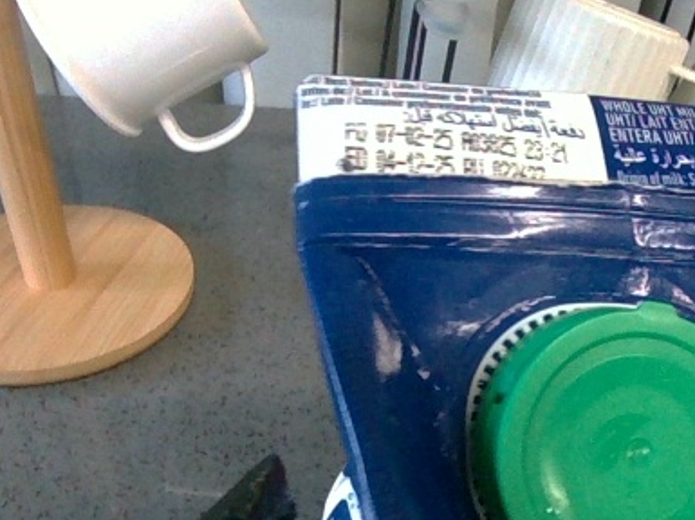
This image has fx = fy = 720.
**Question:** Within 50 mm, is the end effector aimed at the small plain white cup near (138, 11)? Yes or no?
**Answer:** No

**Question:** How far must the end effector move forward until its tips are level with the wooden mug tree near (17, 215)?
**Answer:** About 206 mm

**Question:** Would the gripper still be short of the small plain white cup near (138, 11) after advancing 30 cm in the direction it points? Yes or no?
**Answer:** No

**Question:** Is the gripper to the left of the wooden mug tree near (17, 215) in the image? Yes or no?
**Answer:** No

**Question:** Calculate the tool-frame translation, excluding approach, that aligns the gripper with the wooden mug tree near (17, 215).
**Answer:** Left 189 mm / down 46 mm

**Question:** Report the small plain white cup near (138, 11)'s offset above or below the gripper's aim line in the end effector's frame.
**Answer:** Up 36 mm

